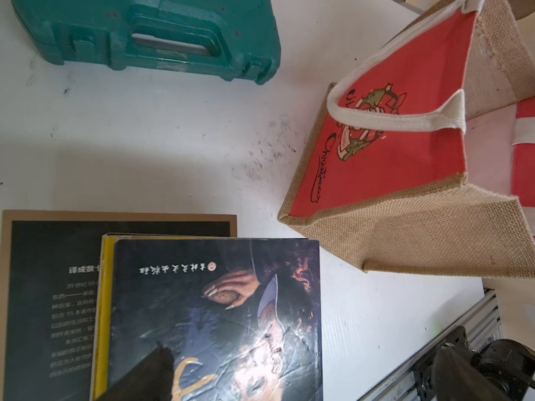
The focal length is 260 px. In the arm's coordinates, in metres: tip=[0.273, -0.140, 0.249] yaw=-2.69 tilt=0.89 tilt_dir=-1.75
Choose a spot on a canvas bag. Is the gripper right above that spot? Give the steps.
Canvas bag: at (419, 187)
Going straight down, the gripper lands at: (219, 325)
Gap right in the image ≈ 0.139 m
Gap up in the image ≈ 0.095 m
Image right, in the arm's axes = (cos(yaw), sin(yaw)) = (cos(-2.69), sin(-2.69)) = (-0.900, -0.436)
Image up, in the arm's axes = (-sin(yaw), cos(yaw)) = (0.436, -0.900)
Move = gap right × image right + gap up × image up = 0.139 × (-0.900, -0.436) + 0.095 × (0.436, -0.900) = (-0.084, -0.146) m
Target = tip + move = (0.273, -0.140) + (-0.084, -0.146) = (0.189, -0.286) m
Length of the move = √((-0.084)² + (-0.146)²) = 0.168 m
Lined up (within 0.02 m)? 0.168 ≥ 0.02, so no
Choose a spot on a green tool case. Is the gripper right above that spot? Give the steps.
Green tool case: at (185, 24)
Going straight down, the gripper lands at: (219, 325)
Gap right in the image ≈ -0.024 m
Gap up in the image ≈ 0.276 m
Image right, in the arm's axes = (cos(yaw), sin(yaw)) = (cos(-2.69), sin(-2.69)) = (-0.900, -0.436)
Image up, in the arm's axes = (-sin(yaw), cos(yaw)) = (0.436, -0.900)
Move = gap right × image right + gap up × image up = -0.024 × (-0.900, -0.436) + 0.276 × (0.436, -0.900) = (0.142, -0.238) m
Target = tip + move = (0.273, -0.140) + (0.142, -0.238) = (0.415, -0.378) m
Length of the move = √(0.142² + (-0.238)²) = 0.277 m
Lined up (within 0.02 m)? 0.277 ≥ 0.02, so no
